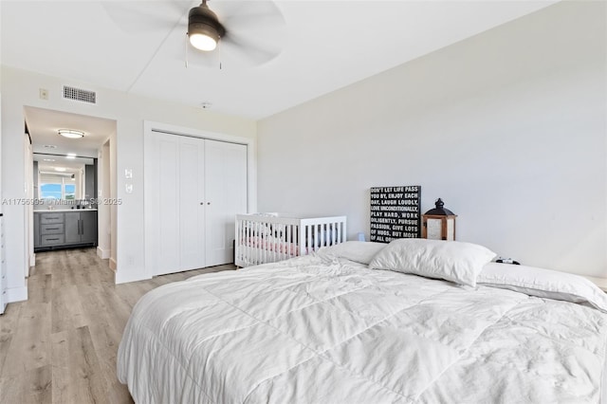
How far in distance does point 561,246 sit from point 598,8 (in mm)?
1527

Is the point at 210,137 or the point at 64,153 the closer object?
the point at 210,137

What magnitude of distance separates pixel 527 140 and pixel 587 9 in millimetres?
858

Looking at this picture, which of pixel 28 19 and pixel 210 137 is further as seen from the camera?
pixel 210 137

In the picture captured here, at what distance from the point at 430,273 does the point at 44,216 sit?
23.3 feet

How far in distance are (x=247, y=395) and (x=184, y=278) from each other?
131 inches

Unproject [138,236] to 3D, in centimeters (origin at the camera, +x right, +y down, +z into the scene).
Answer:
(-209, 44, 362)

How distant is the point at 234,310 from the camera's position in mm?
1210

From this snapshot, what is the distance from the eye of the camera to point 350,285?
62.8 inches

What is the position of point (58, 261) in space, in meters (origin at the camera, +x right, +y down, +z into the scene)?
(-4.12, 1.00, 4.78)

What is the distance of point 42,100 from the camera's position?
3.02 metres

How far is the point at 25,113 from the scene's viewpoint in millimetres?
3201

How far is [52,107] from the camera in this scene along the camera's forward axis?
3.07 metres

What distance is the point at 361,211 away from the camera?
313 cm

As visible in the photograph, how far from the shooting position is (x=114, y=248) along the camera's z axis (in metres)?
4.17

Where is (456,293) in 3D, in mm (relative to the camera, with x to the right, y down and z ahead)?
(812, 485, 1509)

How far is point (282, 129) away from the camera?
4.25m

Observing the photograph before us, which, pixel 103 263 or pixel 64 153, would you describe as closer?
pixel 103 263

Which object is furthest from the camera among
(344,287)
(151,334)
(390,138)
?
(390,138)

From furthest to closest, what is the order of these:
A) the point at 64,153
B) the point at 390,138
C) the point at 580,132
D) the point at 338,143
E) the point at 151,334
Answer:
the point at 64,153
the point at 338,143
the point at 390,138
the point at 580,132
the point at 151,334

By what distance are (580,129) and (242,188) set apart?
3969mm

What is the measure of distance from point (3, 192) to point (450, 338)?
3976 millimetres

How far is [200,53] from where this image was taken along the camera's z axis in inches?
92.7
